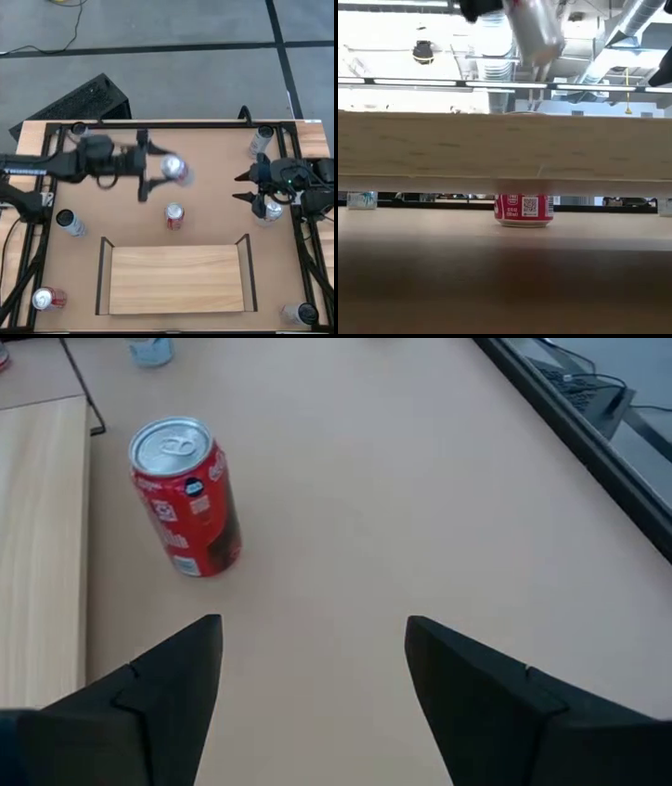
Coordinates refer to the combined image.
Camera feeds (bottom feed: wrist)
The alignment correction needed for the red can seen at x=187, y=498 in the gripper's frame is 6.7 centimeters left and 0.6 centimeters up.
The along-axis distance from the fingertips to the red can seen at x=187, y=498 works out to 15.6 centimeters.
